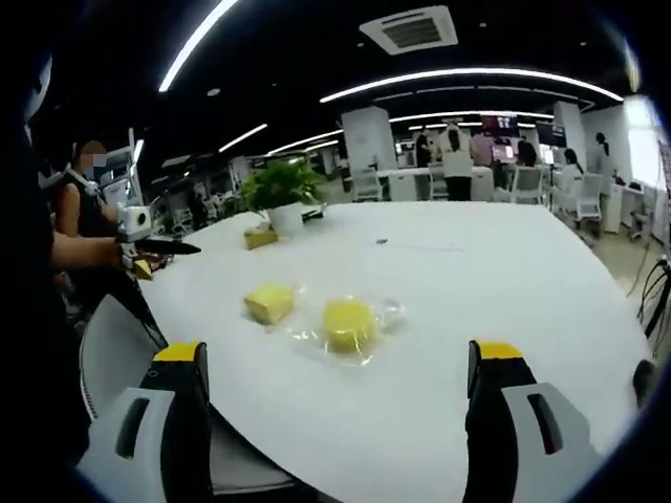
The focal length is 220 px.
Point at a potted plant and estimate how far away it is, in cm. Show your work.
Location: (278, 189)
Endpoints: (266, 211), (311, 166)
Apparent span = √((311 - 266)² + (211 - 166)²) = 64 px
Actual span ≈ 26.2 cm
Distance from the camera = focal length · actual span / apparent span = 220 · 26.2 / 64 = 90.1 cm
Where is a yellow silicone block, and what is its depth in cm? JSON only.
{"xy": [268, 303], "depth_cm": 37.3}
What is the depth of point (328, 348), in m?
0.303
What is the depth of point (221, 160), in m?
4.947
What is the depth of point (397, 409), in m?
0.190
